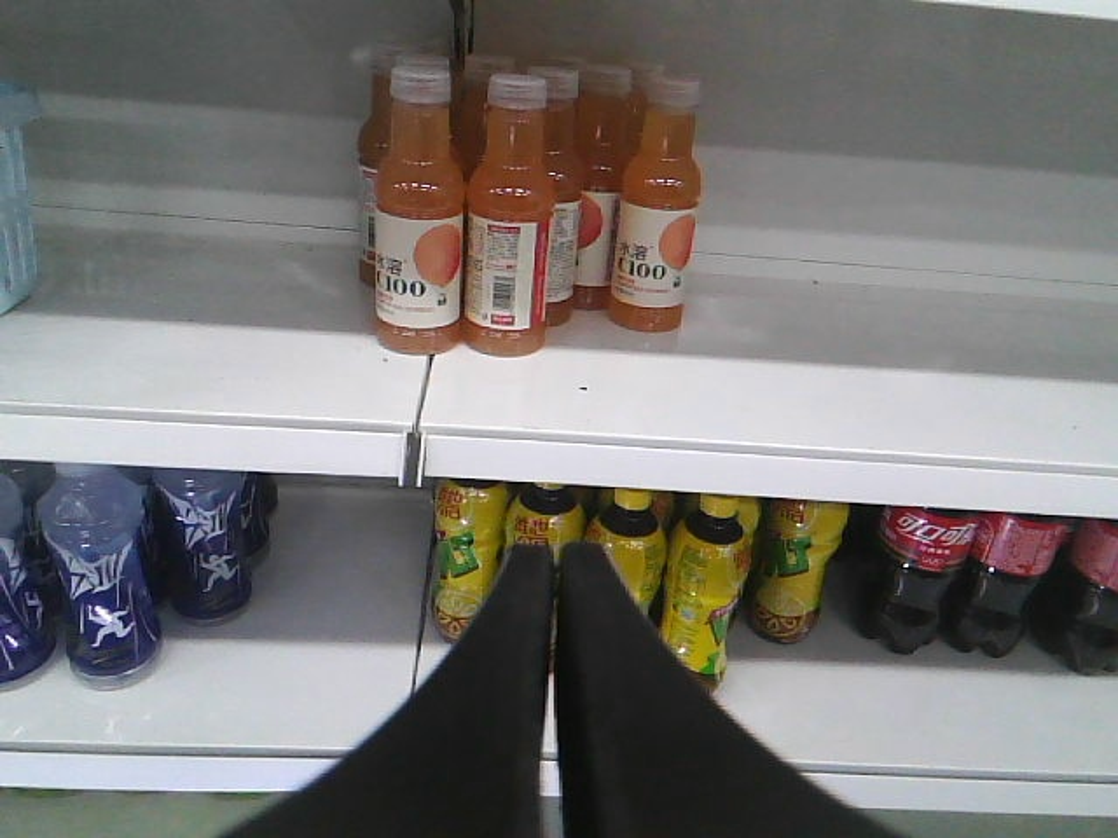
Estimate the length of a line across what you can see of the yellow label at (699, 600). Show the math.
True size ≈ 5.4 cm
Edge pixels: (666, 594), (733, 608)
Size in the image = √((733 - 666)² + (608 - 594)²) = 68 px
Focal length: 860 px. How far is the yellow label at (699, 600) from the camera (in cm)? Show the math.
Distance = focal length × true size / size in the image = 860 × 5.4 / 68 = 68.3 cm
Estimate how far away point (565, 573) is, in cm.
10.6
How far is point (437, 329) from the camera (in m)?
0.640
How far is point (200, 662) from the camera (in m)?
0.751
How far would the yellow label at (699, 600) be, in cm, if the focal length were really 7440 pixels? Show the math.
Distance = focal length × true size / size in the image = 7440 × 5.4 / 68 = 590.8 cm
